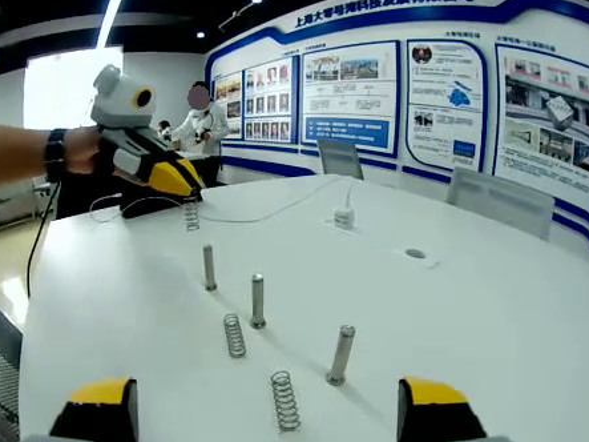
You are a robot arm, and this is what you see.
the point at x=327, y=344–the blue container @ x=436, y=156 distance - Blue container not found
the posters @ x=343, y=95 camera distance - 2.5 metres
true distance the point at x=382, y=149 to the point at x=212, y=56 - 3.5 metres
